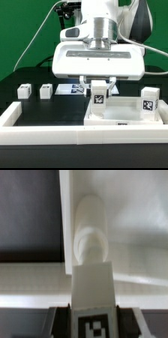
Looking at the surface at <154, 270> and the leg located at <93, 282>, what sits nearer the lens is the leg located at <93, 282>.
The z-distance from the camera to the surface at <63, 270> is 16.6 cm.
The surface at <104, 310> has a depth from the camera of 7.2 cm.
